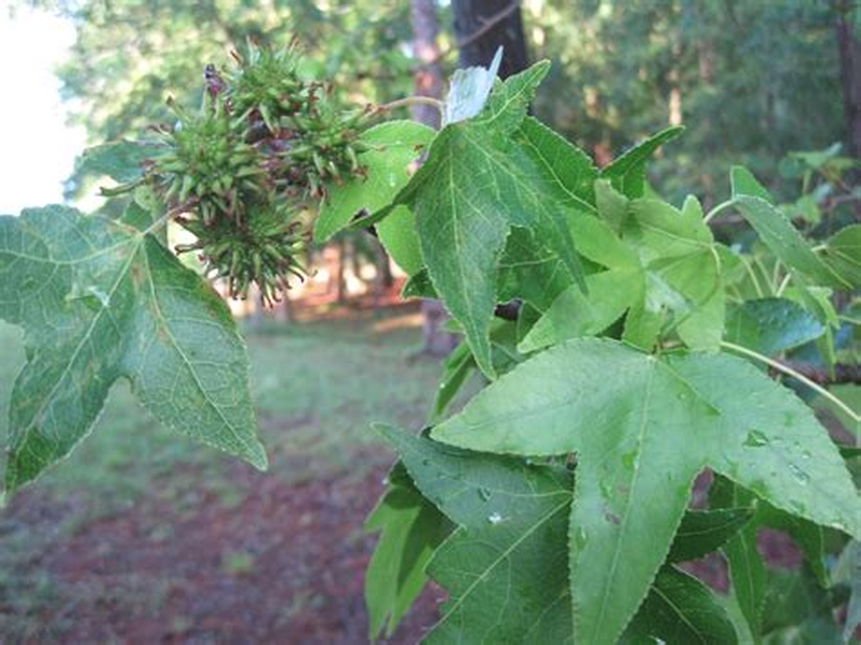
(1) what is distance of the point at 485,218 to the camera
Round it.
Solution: Close to 36cm.
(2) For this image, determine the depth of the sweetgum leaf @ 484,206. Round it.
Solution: Close to 36cm.
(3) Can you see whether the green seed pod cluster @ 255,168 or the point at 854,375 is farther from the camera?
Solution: the point at 854,375
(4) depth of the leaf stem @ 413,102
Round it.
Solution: 39cm from the camera.
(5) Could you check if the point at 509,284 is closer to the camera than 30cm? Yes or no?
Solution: no
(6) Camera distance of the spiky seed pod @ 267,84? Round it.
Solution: Approximately 37cm.
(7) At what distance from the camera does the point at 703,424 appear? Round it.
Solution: That's 35cm.
